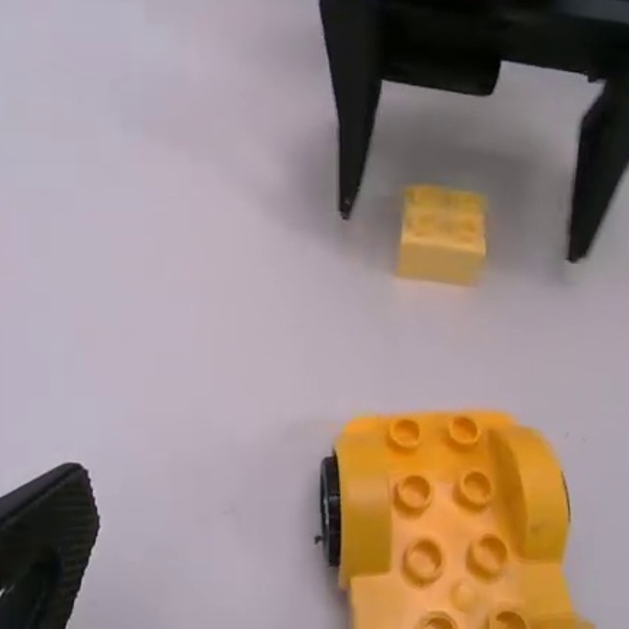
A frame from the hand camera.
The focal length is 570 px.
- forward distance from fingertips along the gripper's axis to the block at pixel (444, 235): 0.13m.
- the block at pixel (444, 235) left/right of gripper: Right.
